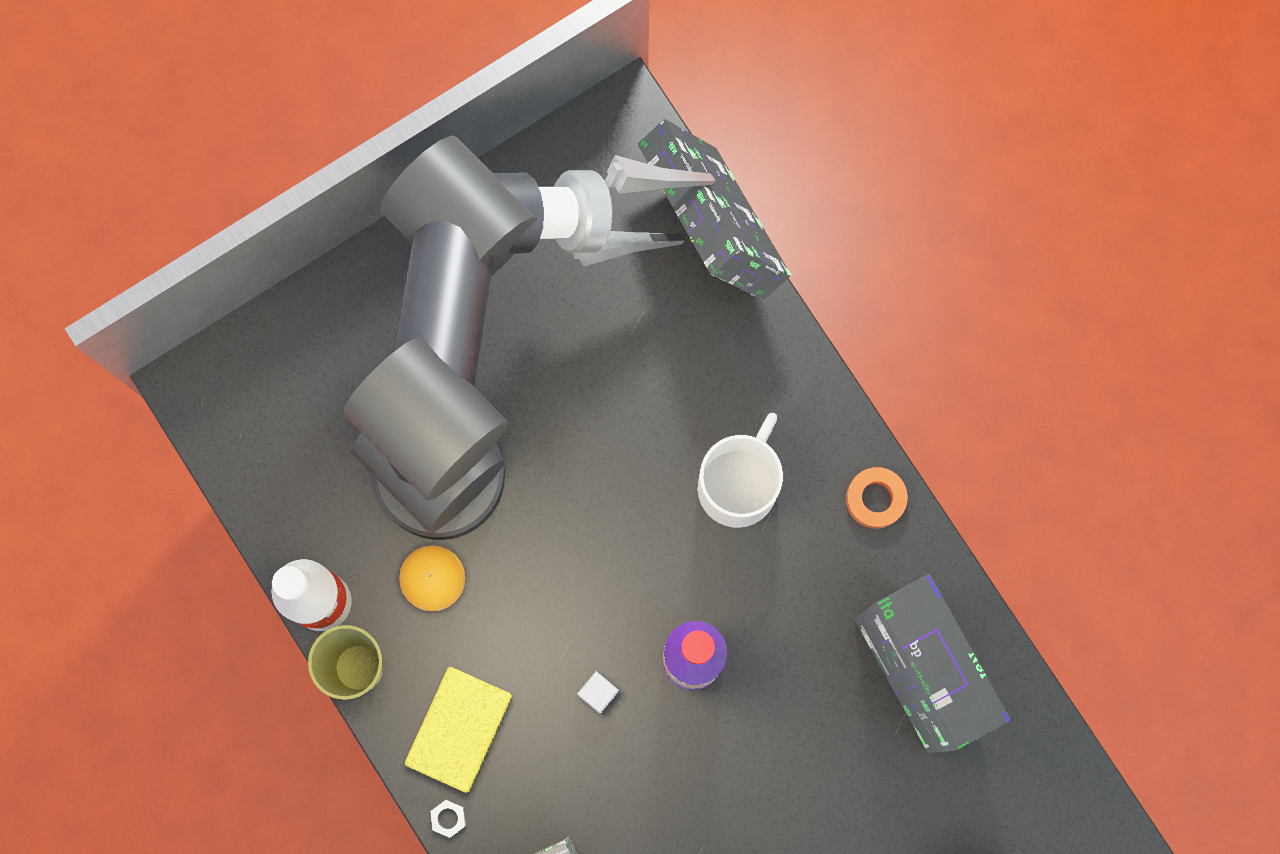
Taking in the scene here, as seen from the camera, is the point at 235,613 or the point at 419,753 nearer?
the point at 419,753

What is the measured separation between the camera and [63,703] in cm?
323.0

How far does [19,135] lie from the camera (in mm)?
3349

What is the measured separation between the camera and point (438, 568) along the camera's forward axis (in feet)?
7.680

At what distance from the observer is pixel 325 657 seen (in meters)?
2.329

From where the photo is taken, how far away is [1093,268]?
3.322 meters

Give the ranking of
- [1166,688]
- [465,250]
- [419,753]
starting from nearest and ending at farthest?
[465,250] < [419,753] < [1166,688]

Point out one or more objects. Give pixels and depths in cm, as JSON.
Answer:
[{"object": "sponge", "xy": [458, 729], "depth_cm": 235.0}, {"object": "bottle", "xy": [694, 655], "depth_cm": 215.7}]

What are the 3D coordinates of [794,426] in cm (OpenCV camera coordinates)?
(15.8, -0.1, 242.2)

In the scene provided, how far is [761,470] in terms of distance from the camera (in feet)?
7.912

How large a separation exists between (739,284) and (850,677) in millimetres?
415

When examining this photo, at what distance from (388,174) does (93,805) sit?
1.265 metres

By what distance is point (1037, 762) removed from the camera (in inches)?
93.39

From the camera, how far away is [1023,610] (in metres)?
3.251

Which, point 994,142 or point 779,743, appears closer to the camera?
point 779,743

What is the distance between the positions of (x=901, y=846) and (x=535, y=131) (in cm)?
82.4

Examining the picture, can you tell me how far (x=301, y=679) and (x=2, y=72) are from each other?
96.7 cm

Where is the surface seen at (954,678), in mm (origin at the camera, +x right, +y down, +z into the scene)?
(288, 230, 2165)
